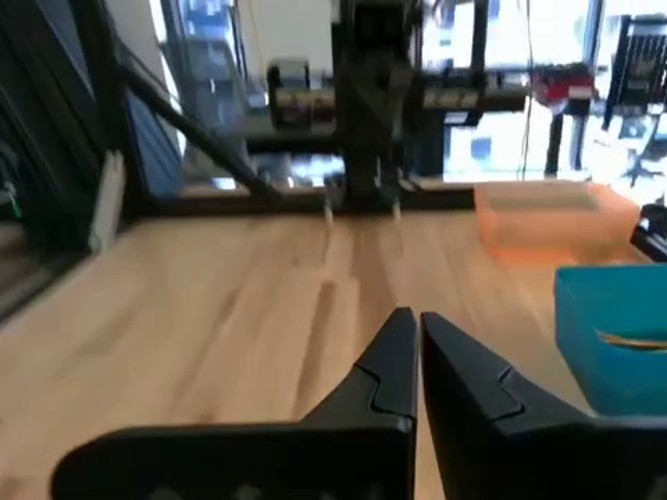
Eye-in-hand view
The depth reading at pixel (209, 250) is 63.9 centimeters.
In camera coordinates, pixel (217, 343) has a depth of 43.6 centimeters.
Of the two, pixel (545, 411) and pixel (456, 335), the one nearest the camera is pixel (545, 411).
